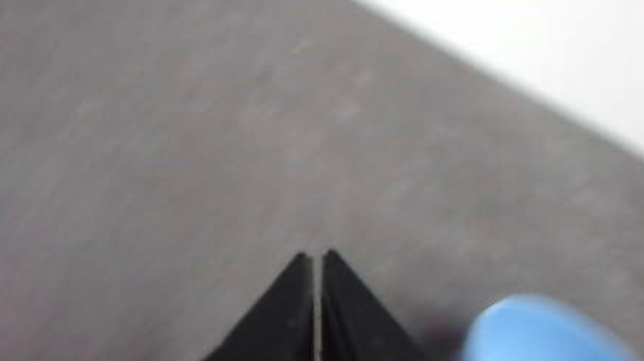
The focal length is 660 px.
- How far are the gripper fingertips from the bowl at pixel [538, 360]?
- roughly 0.264 m
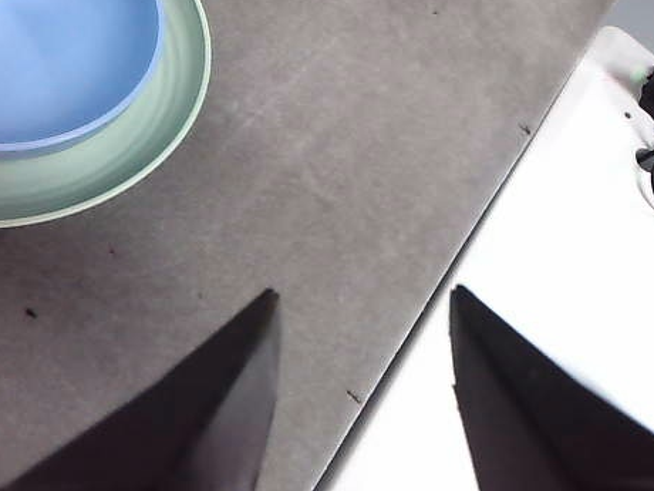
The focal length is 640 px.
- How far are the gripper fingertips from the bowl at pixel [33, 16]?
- roughly 0.269 m
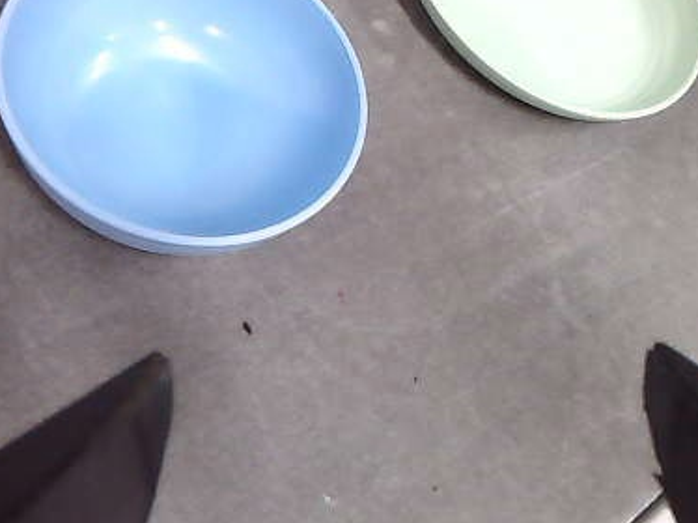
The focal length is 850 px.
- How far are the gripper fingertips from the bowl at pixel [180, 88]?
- roughly 0.265 m
